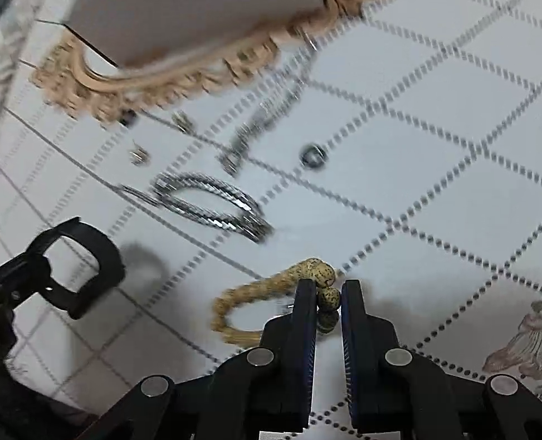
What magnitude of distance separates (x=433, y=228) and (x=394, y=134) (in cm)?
5.5

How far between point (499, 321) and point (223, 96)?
0.210 m

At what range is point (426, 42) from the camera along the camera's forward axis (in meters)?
0.174

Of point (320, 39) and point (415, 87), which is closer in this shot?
point (415, 87)

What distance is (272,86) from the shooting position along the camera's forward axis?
19.9cm

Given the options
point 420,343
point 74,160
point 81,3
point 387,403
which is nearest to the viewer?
point 387,403

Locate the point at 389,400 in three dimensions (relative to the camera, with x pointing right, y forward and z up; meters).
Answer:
(0.025, 0.066, -0.041)

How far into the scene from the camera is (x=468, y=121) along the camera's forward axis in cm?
16.2

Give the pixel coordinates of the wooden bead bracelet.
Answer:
[264,292]

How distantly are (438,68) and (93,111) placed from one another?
25.6 cm

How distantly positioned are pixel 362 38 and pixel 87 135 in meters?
0.218

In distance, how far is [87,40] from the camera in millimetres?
207

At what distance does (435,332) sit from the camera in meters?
0.155

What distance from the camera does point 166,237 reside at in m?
0.207

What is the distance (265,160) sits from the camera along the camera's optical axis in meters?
0.193

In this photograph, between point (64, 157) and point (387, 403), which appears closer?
point (387, 403)

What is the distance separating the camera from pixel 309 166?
0.609 ft

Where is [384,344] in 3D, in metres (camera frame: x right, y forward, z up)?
(0.029, 0.084, -0.034)
